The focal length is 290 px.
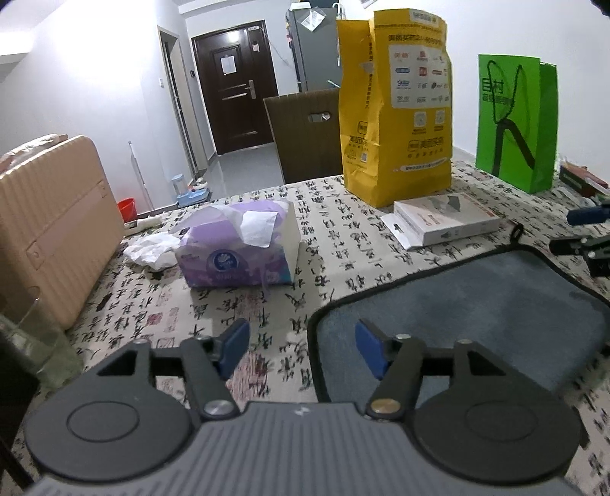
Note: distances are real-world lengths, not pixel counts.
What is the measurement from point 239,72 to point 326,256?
14.502ft

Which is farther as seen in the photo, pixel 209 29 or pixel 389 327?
pixel 209 29

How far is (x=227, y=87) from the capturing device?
375.4 cm

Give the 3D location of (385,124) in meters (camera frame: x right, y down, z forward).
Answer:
(0.116, -0.183, 0.362)

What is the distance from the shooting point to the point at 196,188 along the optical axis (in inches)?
110.46

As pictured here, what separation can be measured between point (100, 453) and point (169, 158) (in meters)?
3.030

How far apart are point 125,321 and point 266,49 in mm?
4540

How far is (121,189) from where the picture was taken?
2.344m

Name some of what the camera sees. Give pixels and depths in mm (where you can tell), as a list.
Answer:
- calligraphy-print tablecloth (343, 244): 371 mm
- white flat box (446, 223): 332 mm
- beige suitcase (50, 225)
- purple tissue pack (240, 244): 291 mm
- green bag (517, 122): 392 mm
- yellow paper bag (397, 122): 355 mm

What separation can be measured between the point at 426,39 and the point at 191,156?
351.1cm

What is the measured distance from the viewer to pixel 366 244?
363 mm

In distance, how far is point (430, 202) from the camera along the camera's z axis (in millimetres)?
386

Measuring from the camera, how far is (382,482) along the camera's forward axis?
0.036m

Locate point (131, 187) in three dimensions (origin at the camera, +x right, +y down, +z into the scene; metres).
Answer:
(-1.666, -0.645, 2.358)

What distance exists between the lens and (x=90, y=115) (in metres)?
1.890

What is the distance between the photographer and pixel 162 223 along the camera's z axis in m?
0.536

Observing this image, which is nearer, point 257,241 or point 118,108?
point 257,241
